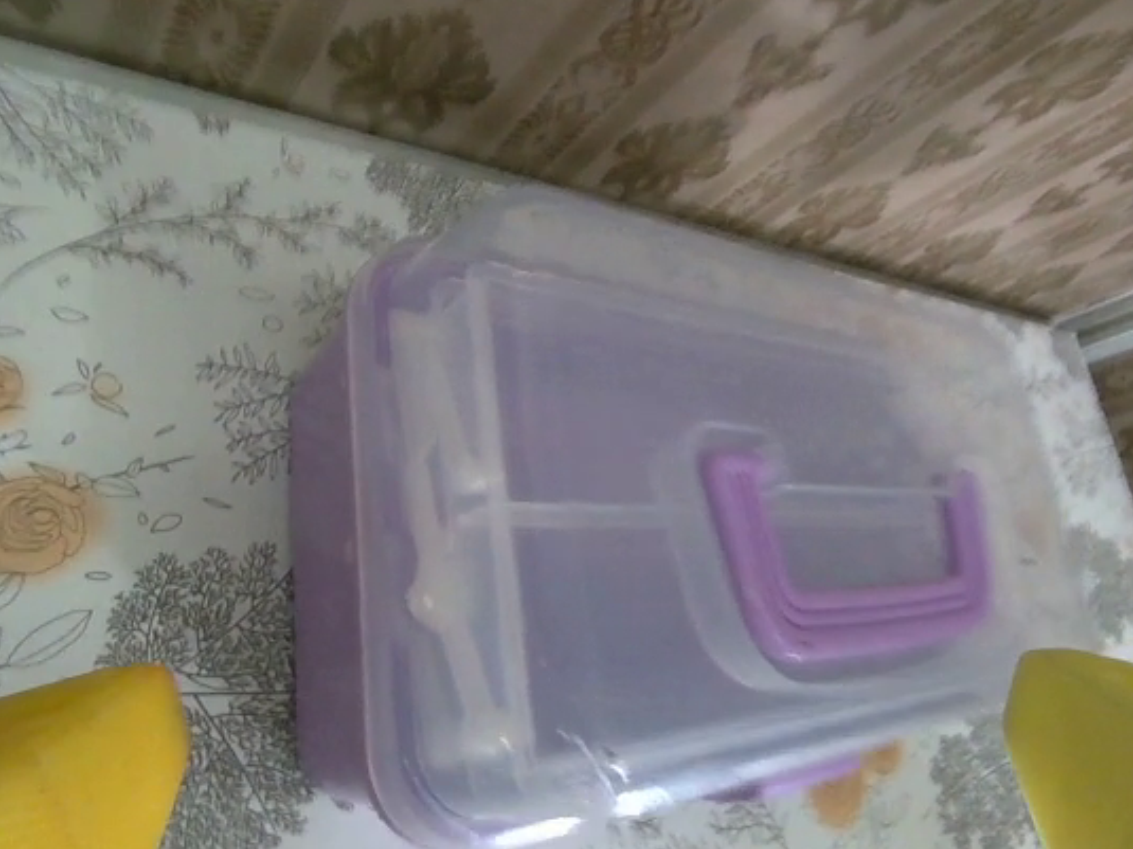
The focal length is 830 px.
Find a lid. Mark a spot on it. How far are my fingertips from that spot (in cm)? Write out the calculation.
Where the fingertips would meet: pixel (594, 699), depth ~ 9.4 cm
Lid: pixel (682, 555), depth ~ 19.9 cm
Ahead = object depth - fingertip depth = 19.9 - 9.4 = 10.5 cm
Right of the fingertips ~ 2.3 cm
Down from the fingertips ~ 0.4 cm
Total distance = sqrt(ahead**2 + right**2 + down**2) = sqrt(10.5**2 + 2.3**2 + 0.4**2) = 10.8 cm
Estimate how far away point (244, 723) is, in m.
0.233
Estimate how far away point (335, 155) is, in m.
0.316
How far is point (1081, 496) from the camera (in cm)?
63.9
